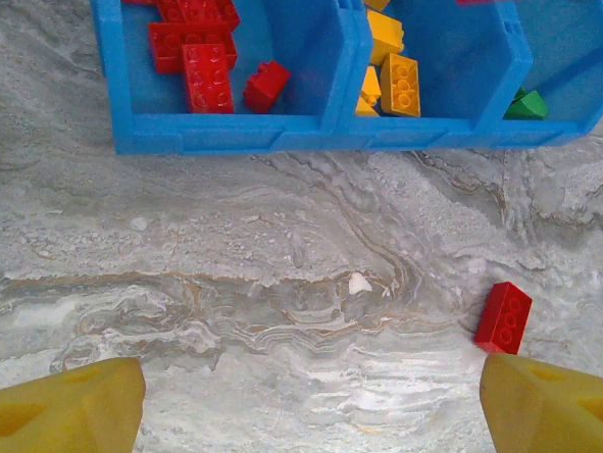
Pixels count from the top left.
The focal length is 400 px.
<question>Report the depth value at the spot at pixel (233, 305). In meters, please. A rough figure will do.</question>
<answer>The depth is 0.30m.</answer>
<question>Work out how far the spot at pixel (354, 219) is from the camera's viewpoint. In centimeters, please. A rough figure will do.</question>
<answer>It's about 35cm away.</answer>
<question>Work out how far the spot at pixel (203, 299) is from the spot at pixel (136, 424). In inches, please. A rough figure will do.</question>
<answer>roughly 8in</answer>
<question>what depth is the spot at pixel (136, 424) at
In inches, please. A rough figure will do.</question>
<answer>Its depth is about 4in.</answer>
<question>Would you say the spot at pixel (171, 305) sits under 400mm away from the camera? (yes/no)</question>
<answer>yes</answer>
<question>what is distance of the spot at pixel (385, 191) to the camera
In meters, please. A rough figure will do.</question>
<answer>About 0.37m from the camera.</answer>
